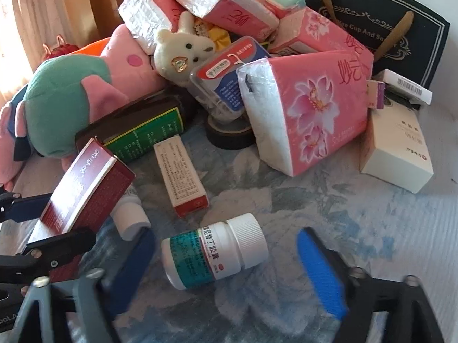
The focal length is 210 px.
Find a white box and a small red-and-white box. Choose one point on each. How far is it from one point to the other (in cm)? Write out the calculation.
White box: pixel (398, 150), depth ≈ 14.1 cm
Small red-and-white box: pixel (183, 177), depth ≈ 15.8 cm
Difference in the image plane ≈ 18.7 cm
Depth difference = 15.8 - 14.1 = 1.7 cm
Straight-line distance = sqrt(difference in the image plane^2 + depth difference^2) = sqrt(18.7^2 + 1.7^2) = 18.8 cm
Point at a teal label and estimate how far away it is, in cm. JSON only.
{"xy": [191, 260], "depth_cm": 10.6}
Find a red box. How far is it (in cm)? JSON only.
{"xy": [91, 184], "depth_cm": 11.5}
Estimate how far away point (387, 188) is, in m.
0.158
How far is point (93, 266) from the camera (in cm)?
13.1
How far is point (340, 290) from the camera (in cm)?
6.3
